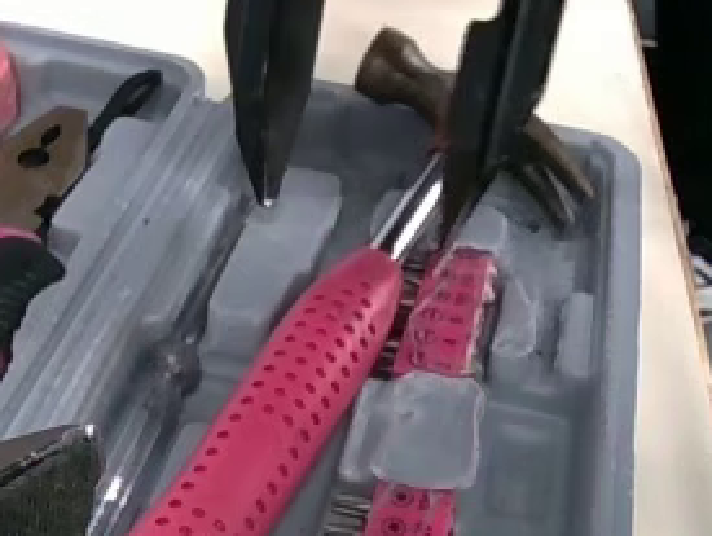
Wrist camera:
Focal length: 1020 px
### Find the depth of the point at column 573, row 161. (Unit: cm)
30.0

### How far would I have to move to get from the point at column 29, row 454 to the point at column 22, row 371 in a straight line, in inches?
5.6

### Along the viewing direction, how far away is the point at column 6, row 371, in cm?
22.2

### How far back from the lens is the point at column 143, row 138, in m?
0.287

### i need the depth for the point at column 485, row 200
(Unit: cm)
28.8

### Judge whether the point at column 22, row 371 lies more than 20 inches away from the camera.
No

